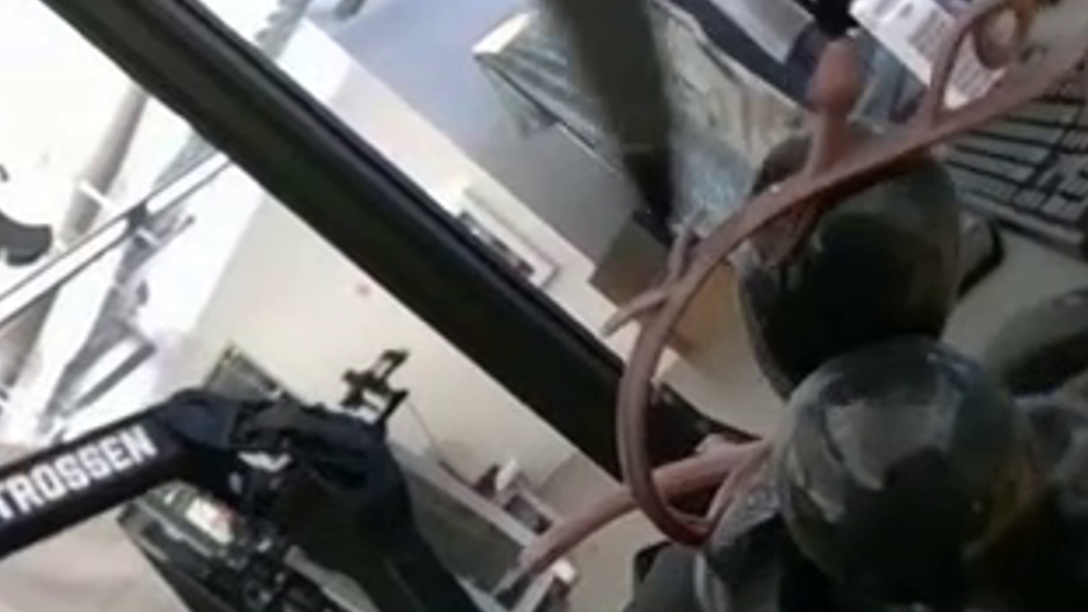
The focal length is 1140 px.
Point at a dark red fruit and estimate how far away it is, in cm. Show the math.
Position in the image: (848, 288)
Endpoints: (829, 209), (880, 336)
Size in the image = √((880 − 829)² + (336 − 209)²) = 137 px
True size ≈ 1.3 cm
Depth = focal length × true size / size in the image = 1140 × 1.3 / 137 = 10.8 cm
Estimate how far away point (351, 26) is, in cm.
514.3
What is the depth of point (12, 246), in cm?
449.0
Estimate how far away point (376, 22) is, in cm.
514.8
